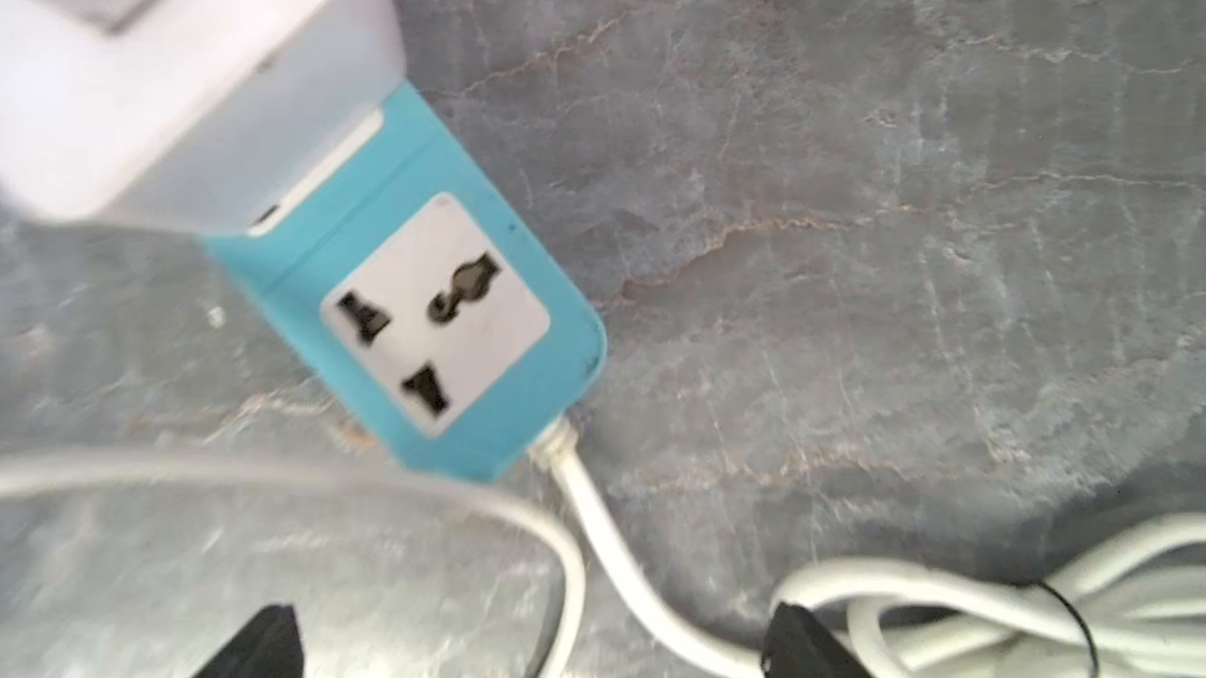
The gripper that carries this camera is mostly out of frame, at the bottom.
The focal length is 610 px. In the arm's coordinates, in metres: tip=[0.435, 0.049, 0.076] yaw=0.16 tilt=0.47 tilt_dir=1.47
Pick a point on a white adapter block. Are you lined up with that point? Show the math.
White adapter block: pixel (162, 125)
Going straight down, the gripper lands at: (498, 516)
Offset right in the image ≈ -0.046 m
Offset up in the image ≈ 0.069 m
Image right, in the arm's axes = (cos(yaw), sin(yaw)) = (cos(0.16), sin(0.16)) = (0.987, 0.159)
Image up, in the arm's axes = (-sin(yaw), cos(yaw)) = (-0.159, 0.987)
Move = offset right * image right + offset up * image up = -0.046 * (0.987, 0.159) + 0.069 * (-0.159, 0.987) = (-0.056, 0.061) m
Target = tip + move = (0.435, 0.049) + (-0.056, 0.061) = (0.379, 0.110) m
Length of the move = sqrt((-0.056)^2 + 0.061^2) = 0.083 m
Lined up (within 0.02 m)? 0.083 >= 0.02, so no
